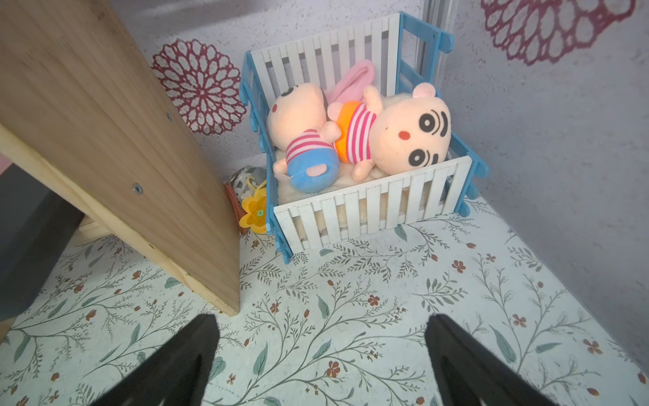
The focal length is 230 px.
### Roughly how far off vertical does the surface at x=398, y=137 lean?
41°

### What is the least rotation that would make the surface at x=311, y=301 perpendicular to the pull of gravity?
0°

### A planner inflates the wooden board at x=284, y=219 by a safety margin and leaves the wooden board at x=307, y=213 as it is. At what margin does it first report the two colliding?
0.01 m

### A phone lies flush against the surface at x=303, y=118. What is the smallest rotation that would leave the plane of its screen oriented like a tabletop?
50°

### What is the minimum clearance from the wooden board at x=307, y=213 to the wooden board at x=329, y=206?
0.01 m

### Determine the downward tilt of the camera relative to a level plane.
48°

